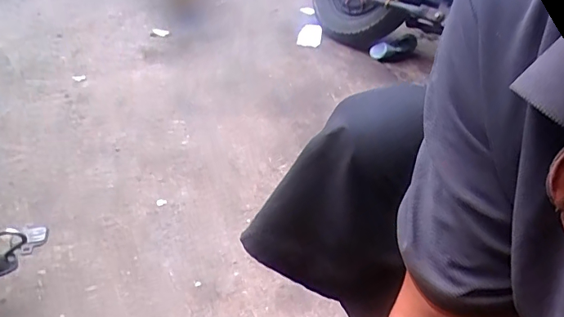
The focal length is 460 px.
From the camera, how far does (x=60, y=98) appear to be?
1058 millimetres

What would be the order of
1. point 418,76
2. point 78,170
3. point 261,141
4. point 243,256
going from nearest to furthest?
point 243,256
point 78,170
point 261,141
point 418,76

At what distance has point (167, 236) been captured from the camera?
0.750 metres

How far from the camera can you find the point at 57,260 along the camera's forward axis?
0.687 metres

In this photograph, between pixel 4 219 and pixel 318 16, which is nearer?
pixel 4 219

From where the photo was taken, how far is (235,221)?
80.7cm

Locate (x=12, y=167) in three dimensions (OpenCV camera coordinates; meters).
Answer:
(-0.501, 0.016, 0.855)

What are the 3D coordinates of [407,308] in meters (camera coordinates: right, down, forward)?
(0.085, 0.101, 0.310)

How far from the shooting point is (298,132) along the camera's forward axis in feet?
3.248

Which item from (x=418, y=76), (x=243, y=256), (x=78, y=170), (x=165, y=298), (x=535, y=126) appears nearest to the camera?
(x=535, y=126)

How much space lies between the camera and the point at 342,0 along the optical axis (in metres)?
1.266

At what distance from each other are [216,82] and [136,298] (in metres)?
0.537

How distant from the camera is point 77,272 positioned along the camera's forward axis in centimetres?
68.0

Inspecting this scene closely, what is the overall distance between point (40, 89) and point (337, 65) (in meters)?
0.744

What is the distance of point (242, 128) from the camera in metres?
0.964

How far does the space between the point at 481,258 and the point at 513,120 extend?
0.084 metres

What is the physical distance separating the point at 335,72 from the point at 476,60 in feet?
3.237

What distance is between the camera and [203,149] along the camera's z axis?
2.963ft

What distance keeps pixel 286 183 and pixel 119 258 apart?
18.09 inches

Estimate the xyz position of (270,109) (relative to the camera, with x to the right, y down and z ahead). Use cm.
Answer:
(-2.5, -11.1, 102.8)

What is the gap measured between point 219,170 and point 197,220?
12.7 centimetres

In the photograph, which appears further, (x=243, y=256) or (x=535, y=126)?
(x=243, y=256)

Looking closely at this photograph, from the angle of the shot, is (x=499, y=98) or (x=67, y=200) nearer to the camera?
(x=499, y=98)
